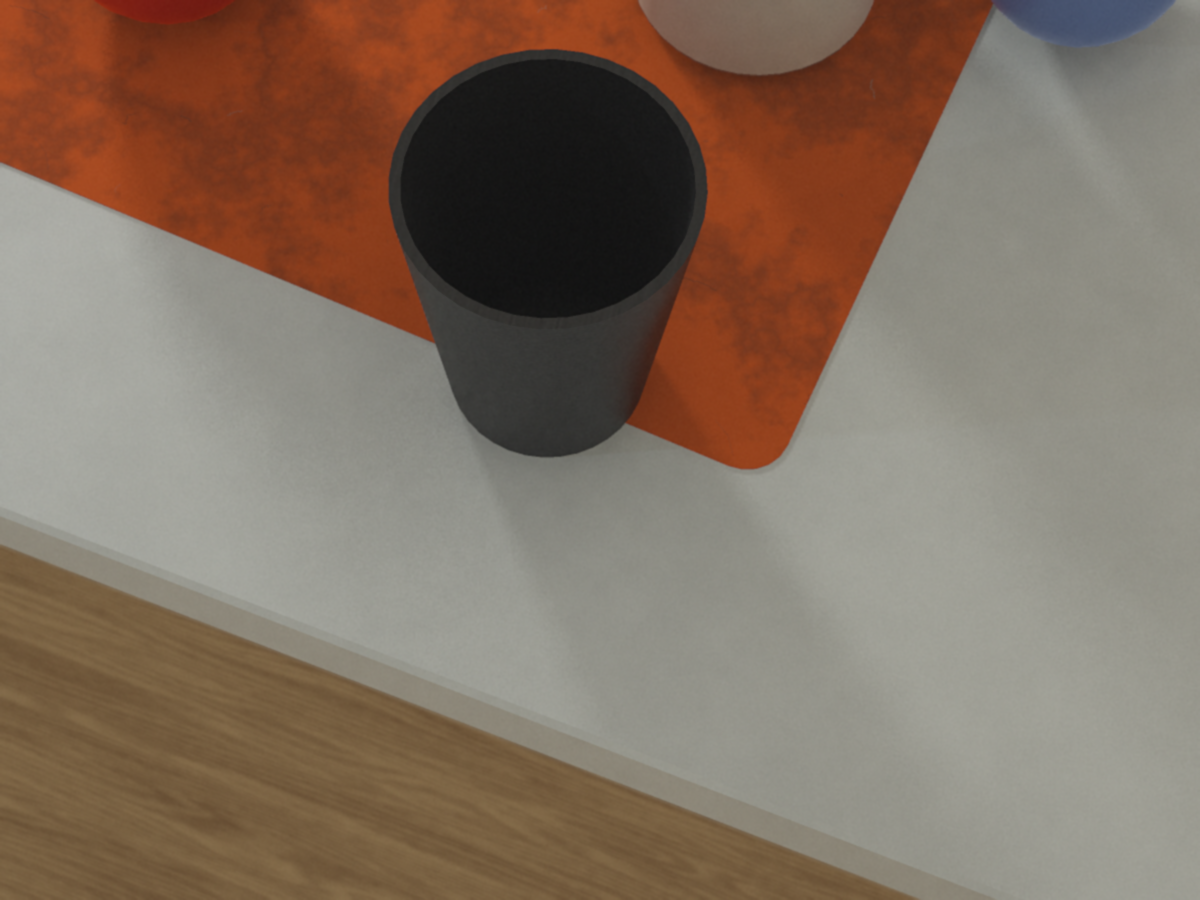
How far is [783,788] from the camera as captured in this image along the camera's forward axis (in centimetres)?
75.9

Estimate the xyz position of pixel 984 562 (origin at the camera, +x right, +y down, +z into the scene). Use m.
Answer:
(0.106, 0.031, 0.787)

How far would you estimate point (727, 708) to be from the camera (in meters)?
0.768

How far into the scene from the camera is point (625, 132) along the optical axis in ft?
2.436

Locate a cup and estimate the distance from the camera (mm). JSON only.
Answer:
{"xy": [547, 236], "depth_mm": 794}

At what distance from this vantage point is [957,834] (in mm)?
755

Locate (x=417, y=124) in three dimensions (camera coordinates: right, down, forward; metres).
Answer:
(-0.046, -0.082, 0.718)

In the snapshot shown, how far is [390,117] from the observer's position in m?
0.840

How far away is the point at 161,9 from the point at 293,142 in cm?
5.4

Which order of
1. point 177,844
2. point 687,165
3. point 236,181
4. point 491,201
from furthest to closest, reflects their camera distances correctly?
point 177,844
point 236,181
point 491,201
point 687,165

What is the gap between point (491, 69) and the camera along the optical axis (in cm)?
72.5

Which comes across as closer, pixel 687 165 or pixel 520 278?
pixel 687 165

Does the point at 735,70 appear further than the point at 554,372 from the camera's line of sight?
Yes

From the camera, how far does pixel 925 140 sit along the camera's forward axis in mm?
840

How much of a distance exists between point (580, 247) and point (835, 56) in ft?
0.366

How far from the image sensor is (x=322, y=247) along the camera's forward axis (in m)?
0.822

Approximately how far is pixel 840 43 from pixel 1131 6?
8.7cm

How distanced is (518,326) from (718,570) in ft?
0.397
